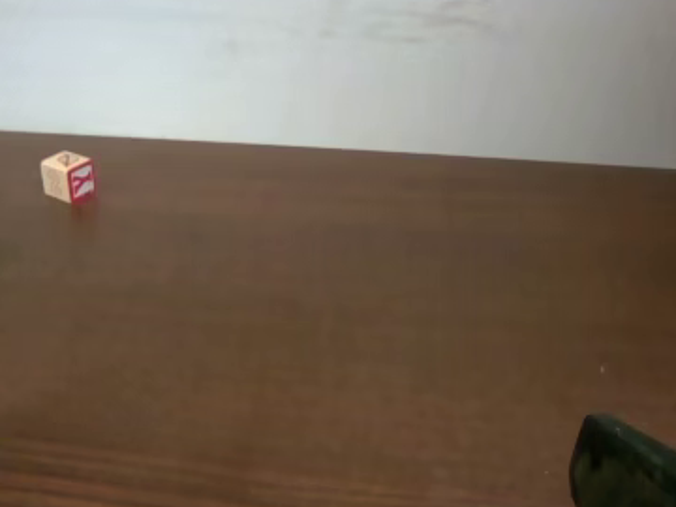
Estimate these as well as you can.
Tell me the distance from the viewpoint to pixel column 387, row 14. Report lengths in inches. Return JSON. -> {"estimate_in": 21.8}
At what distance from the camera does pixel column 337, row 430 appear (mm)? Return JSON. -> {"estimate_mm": 317}
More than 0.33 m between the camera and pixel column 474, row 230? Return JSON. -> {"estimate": true}
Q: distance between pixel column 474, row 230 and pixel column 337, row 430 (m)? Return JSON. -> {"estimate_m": 0.246}
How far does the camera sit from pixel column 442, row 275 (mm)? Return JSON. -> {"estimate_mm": 447}
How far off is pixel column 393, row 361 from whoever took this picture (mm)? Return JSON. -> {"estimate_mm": 365}
